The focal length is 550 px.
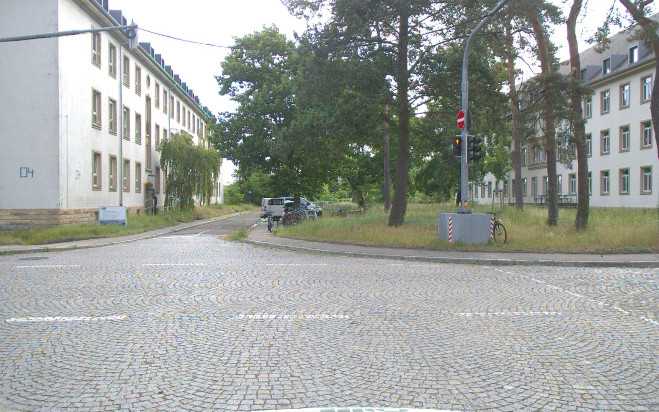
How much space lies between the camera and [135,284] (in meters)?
10.2

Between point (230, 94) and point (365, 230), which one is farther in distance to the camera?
point (230, 94)

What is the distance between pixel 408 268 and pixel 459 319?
17.6 feet

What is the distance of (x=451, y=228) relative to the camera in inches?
682

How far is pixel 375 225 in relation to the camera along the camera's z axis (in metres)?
24.8

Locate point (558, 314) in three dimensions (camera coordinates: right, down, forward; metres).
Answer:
(3.04, 1.45, 7.54)

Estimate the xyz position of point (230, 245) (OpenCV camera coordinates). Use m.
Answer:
(-3.81, 1.51, 20.28)

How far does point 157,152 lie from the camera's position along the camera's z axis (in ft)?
155

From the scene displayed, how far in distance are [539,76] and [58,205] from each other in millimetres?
22930

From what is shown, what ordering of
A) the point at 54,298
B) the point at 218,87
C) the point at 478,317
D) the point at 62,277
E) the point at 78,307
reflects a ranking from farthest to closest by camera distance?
1. the point at 218,87
2. the point at 62,277
3. the point at 54,298
4. the point at 78,307
5. the point at 478,317

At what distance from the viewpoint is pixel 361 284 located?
10097 millimetres

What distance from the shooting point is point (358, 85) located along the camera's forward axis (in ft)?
83.1

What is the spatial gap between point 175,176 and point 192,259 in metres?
33.6

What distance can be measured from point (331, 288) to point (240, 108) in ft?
88.2

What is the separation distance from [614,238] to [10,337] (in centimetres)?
1638

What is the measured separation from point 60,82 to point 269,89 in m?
12.9

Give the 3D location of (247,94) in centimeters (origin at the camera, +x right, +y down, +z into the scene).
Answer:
(-635, -755, 4044)

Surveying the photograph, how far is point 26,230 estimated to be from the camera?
27341 millimetres

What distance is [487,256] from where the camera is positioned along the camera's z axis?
50.6ft

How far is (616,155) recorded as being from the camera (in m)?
48.8

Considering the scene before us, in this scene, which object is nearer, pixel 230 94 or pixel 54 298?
pixel 54 298

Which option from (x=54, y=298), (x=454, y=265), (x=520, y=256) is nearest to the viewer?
(x=54, y=298)

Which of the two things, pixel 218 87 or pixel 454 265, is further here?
pixel 218 87
